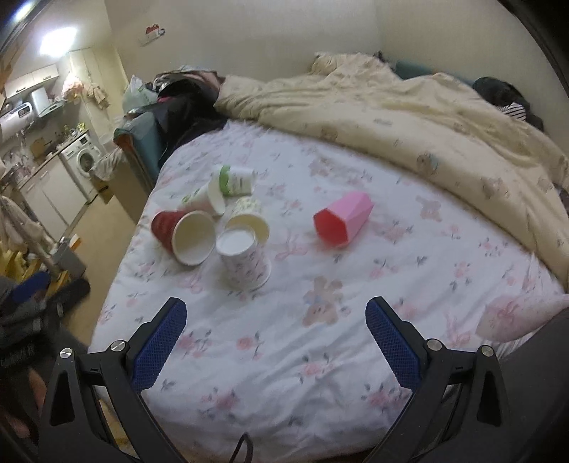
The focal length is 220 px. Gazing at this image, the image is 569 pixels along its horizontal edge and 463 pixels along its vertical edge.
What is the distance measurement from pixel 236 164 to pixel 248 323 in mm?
445

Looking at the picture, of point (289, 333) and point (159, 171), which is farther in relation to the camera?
point (159, 171)

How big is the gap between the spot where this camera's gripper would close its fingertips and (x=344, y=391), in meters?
0.15

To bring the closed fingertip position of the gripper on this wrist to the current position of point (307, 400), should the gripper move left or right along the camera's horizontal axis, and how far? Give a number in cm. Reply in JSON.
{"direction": "right", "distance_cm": 3.2}

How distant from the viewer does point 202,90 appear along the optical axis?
987 mm

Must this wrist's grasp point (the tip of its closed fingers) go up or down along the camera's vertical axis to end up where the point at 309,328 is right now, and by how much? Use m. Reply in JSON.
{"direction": "down", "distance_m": 0.073}

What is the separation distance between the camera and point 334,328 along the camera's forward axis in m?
0.24

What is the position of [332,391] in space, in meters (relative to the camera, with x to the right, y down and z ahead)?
(0.059, 0.160, 0.180)

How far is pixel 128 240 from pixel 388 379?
1.53 metres

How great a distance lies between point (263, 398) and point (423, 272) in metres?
0.26

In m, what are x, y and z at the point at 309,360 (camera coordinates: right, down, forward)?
(0.037, 0.137, 0.214)

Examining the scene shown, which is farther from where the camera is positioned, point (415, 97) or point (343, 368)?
point (415, 97)

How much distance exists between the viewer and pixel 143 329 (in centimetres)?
7.8

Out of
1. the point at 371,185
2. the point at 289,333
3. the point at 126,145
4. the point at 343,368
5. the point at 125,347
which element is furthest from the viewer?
the point at 126,145

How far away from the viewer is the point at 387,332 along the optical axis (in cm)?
8.3

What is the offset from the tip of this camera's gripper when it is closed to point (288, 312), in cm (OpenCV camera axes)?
(1.5, 5.9, 13.8)

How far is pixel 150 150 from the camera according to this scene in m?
0.59

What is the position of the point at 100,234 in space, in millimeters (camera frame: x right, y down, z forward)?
(-1459, -17, 1398)

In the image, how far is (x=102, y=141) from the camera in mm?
753

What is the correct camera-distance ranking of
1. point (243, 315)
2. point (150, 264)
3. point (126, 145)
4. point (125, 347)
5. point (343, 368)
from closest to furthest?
point (125, 347) < point (343, 368) < point (243, 315) < point (150, 264) < point (126, 145)

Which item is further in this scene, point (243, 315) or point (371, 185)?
point (371, 185)

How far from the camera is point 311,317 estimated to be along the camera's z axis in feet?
0.84

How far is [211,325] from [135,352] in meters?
0.22

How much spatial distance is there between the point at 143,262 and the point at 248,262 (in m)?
0.24

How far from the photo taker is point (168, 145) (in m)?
0.68

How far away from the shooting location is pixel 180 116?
2.655 feet

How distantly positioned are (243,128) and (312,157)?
16.87 inches
